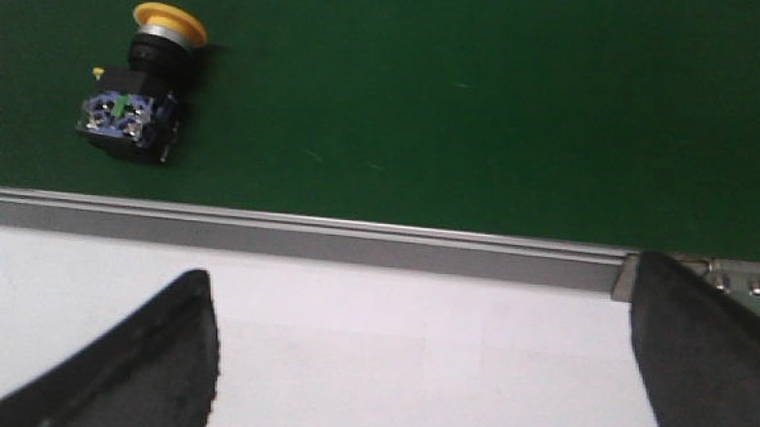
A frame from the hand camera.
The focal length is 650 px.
Question: The green conveyor belt near (630, 115), relative to the gripper: left side or right side?
Answer: Right

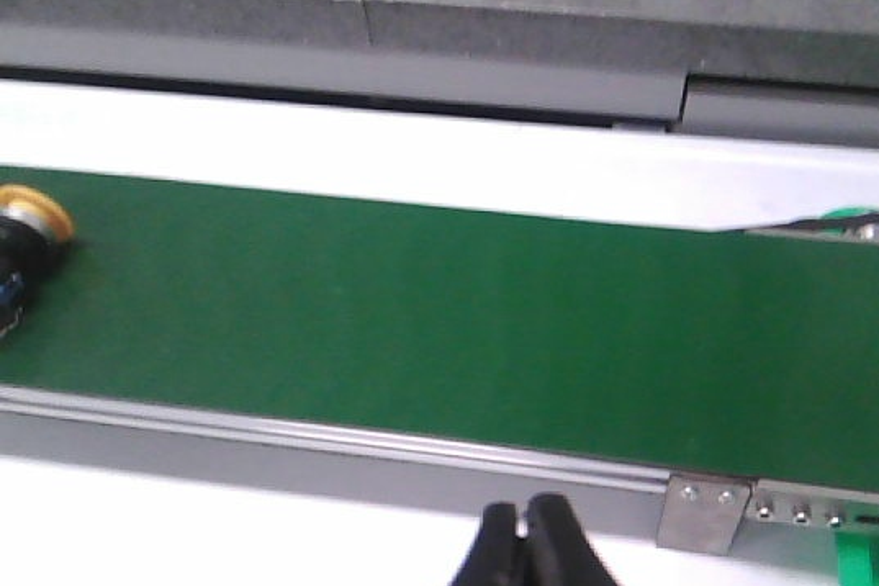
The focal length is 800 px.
Question: The metal bracket near (704, 508), relative to the gripper: left side or right side?
Answer: Right

